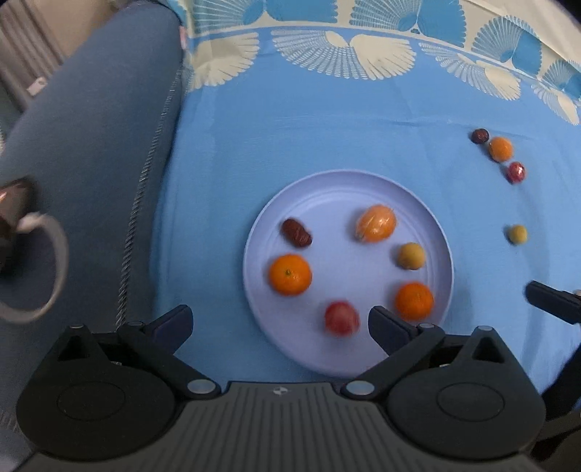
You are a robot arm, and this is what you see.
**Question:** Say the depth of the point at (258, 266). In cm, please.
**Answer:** Roughly 24.4 cm from the viewpoint.

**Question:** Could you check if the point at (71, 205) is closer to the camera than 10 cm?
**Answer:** No

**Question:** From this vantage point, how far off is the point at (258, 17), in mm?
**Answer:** 359 mm.

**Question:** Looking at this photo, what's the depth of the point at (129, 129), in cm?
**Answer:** Around 23.9 cm.

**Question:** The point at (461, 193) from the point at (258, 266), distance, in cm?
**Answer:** Around 25.8 cm, point to point.

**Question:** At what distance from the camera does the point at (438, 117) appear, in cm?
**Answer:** 32.4 cm or so.

